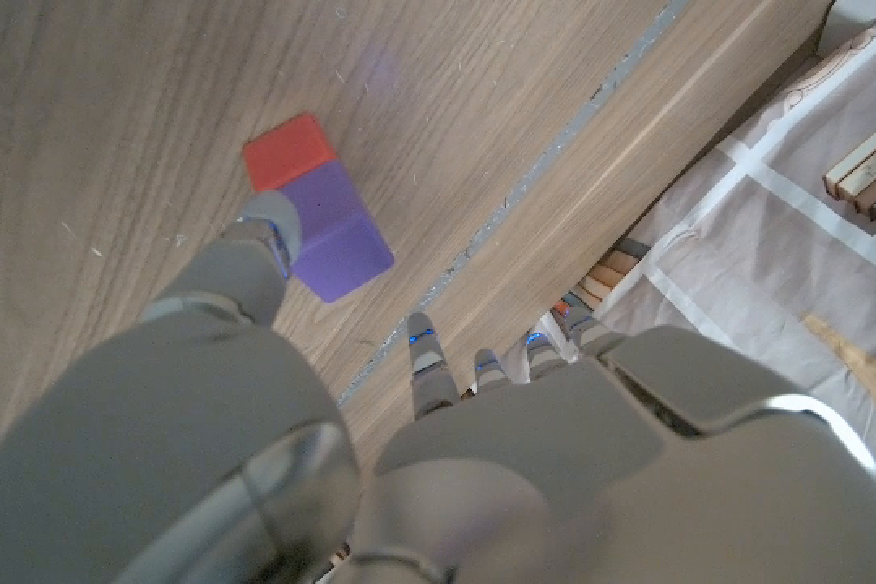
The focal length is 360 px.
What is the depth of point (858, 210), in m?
0.370
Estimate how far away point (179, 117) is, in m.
0.168
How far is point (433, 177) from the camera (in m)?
0.270
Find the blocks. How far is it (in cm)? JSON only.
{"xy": [318, 205], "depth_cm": 15.9}
